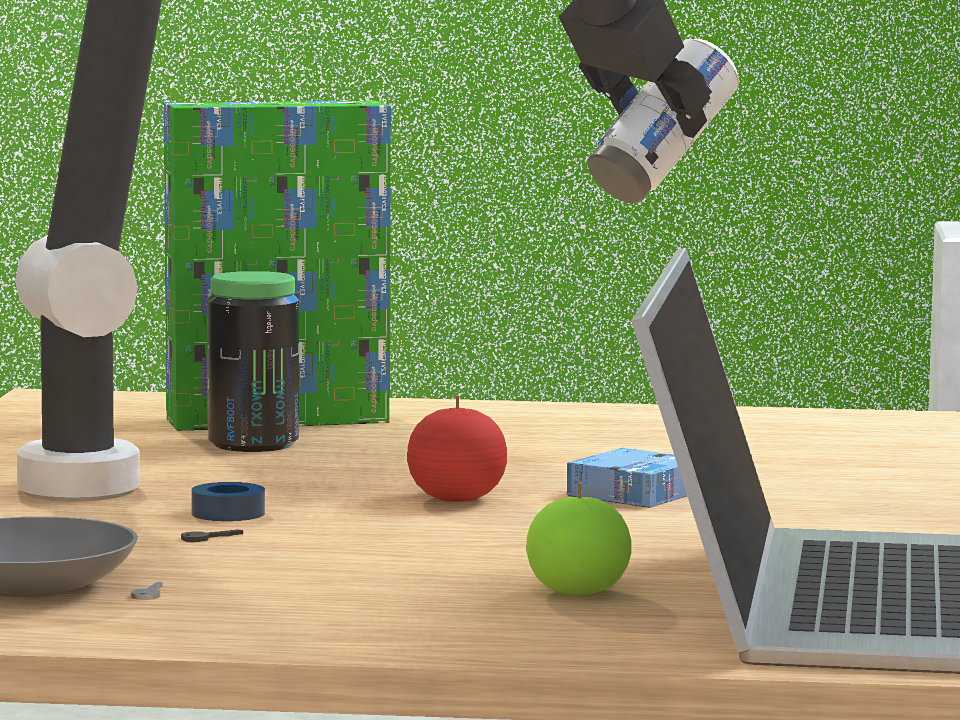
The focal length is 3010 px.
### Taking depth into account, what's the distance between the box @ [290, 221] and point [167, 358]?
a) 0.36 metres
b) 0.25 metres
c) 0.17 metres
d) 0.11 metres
c

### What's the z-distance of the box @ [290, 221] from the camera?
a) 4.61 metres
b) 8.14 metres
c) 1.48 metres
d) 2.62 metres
d

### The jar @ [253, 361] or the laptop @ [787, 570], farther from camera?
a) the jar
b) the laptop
a

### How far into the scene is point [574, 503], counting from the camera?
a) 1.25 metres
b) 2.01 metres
b

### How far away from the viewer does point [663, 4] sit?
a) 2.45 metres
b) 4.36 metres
a

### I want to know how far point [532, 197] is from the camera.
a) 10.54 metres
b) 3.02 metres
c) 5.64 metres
c

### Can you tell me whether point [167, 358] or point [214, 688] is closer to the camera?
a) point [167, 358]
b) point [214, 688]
b

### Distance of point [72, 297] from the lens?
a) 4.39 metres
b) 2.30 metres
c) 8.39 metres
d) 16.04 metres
b

